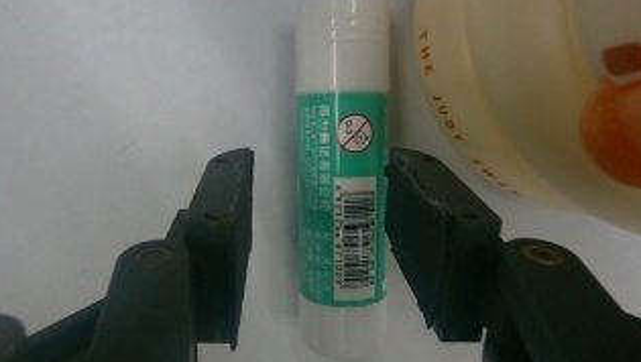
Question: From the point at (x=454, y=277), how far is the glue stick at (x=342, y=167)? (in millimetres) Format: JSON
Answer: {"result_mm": 46}

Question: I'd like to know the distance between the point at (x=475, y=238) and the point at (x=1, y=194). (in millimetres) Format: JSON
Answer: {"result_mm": 134}

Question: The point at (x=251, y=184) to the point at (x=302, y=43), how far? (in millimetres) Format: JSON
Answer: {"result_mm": 41}

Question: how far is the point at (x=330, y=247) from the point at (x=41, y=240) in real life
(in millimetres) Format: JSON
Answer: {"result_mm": 90}

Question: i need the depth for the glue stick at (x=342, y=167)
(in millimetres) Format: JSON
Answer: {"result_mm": 114}

